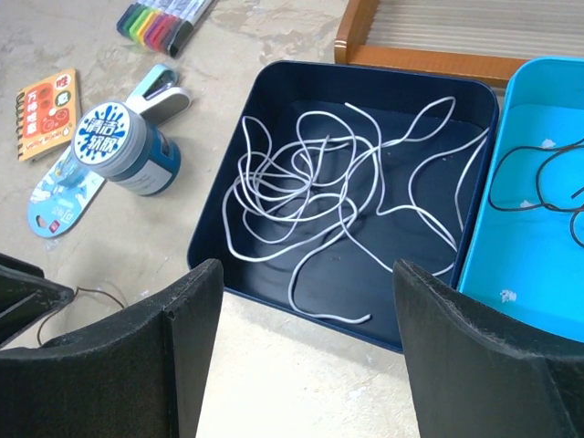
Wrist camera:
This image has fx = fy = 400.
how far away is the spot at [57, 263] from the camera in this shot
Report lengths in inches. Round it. 16 inches
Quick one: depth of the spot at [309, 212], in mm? 327 millimetres
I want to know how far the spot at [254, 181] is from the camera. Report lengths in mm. 332 millimetres
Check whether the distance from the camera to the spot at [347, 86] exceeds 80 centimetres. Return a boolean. false
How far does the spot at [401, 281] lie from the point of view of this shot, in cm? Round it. 13 centimetres
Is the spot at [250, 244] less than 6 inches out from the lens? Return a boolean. false
